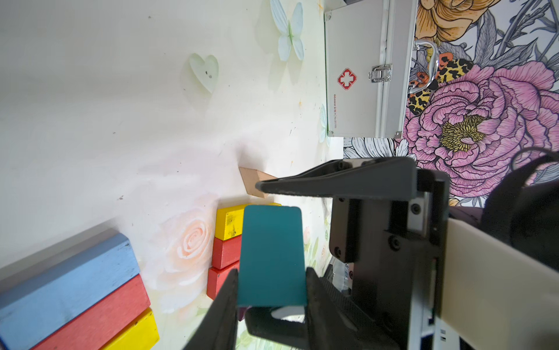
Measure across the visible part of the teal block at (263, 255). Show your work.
Actual size ≈ 3.1 cm
Endpoints: (240, 255), (303, 255)
Size in the image = 303 - 240 = 63 px
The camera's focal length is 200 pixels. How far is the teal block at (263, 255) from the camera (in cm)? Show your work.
Distance = focal length × actual size / size in the image = 200 × 3.1 / 63 = 9.8 cm
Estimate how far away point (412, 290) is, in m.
0.102
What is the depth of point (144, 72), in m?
0.149
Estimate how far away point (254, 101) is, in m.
0.258
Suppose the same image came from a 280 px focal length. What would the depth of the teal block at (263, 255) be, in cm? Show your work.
Distance = focal length × actual size / size in the image = 280 × 3.1 / 63 = 13.8 cm
